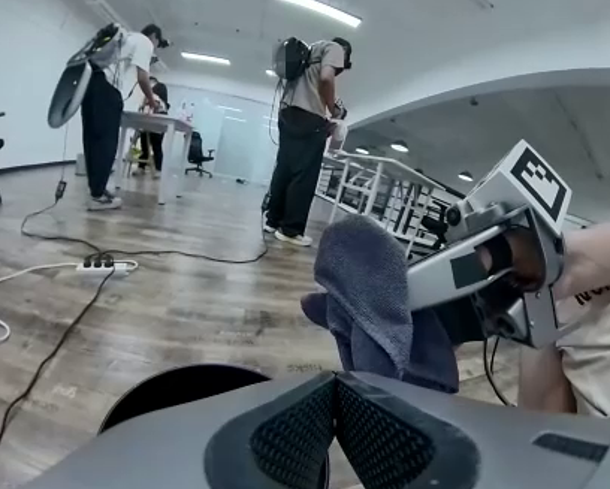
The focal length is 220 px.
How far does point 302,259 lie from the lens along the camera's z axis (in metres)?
1.415

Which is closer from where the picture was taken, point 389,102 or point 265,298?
point 265,298

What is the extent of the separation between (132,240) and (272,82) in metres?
4.666

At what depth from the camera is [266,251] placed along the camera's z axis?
4.576ft

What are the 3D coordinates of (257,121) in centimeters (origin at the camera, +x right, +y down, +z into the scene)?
(-102.6, -257.8, 450.2)

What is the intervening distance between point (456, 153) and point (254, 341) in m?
5.257

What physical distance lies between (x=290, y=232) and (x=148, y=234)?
0.934 meters

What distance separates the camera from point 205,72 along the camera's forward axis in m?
4.259

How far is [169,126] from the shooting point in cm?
168.3

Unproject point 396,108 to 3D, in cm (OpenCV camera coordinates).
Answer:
(138.0, -217.0, 310.1)

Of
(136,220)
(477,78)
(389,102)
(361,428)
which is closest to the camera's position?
(361,428)

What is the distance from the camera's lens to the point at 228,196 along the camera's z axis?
293.9 cm

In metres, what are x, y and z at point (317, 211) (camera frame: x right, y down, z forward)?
(0.185, -0.494, 3.360)

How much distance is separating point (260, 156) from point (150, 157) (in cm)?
223.3

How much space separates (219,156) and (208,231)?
3.770 m

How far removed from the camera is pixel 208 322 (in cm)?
68.3

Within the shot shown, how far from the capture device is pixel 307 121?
1.429 m

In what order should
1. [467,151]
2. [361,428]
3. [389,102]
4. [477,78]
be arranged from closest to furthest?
[361,428], [477,78], [389,102], [467,151]

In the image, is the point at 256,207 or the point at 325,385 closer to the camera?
the point at 325,385

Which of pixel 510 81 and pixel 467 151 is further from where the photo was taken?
pixel 467 151

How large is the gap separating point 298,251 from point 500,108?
3649 mm

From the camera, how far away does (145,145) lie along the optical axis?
2.903 metres

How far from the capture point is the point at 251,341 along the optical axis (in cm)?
64.6
